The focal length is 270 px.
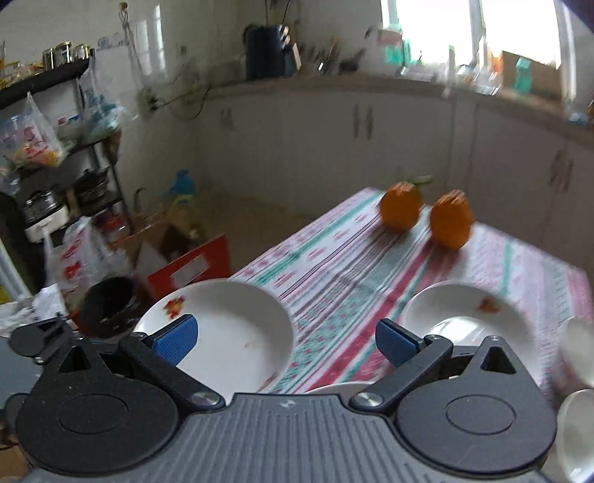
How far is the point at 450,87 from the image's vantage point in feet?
2.27

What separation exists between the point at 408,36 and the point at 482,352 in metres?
1.67

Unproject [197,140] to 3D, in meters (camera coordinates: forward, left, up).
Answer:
(1.679, 0.604, 0.770)

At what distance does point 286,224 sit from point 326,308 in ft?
4.11

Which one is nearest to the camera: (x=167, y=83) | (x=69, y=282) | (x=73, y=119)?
(x=69, y=282)

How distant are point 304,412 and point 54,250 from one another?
1.30m

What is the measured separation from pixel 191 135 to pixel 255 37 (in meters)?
0.81

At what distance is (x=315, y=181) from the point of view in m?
1.31

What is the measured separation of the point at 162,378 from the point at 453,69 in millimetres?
1513

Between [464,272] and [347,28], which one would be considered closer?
[464,272]

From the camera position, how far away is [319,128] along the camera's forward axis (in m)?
1.14

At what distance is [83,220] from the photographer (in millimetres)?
890

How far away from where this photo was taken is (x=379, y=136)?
3.246 ft

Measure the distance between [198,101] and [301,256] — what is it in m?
1.54

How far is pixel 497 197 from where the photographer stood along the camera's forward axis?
0.79m

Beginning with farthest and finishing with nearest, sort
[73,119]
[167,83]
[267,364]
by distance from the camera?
[167,83], [73,119], [267,364]

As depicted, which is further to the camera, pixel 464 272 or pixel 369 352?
pixel 464 272

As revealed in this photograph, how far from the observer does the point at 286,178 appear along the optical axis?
1.41 m

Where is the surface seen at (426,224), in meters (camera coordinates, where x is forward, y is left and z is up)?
(0.477, -0.263, 0.058)

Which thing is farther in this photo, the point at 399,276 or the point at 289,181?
the point at 289,181

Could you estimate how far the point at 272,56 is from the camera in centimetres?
109.4

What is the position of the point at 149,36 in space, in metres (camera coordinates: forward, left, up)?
(1.129, 0.846, 1.332)

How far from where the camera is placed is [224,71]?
1.34 m
